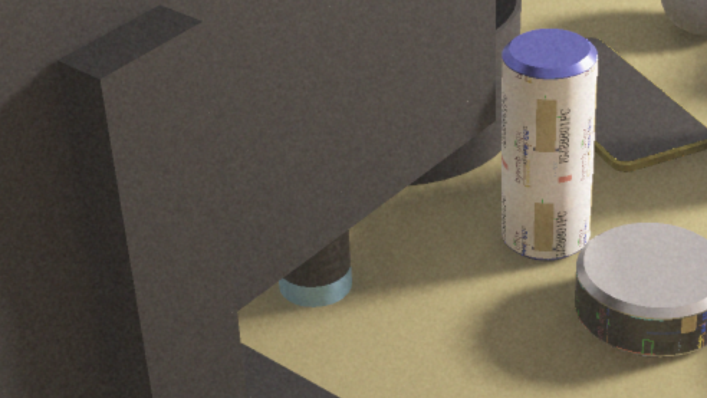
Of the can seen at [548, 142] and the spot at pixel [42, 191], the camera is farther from the can seen at [548, 142].
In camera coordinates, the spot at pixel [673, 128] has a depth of 1009 mm.
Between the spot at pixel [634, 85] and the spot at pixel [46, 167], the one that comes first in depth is the spot at pixel [46, 167].
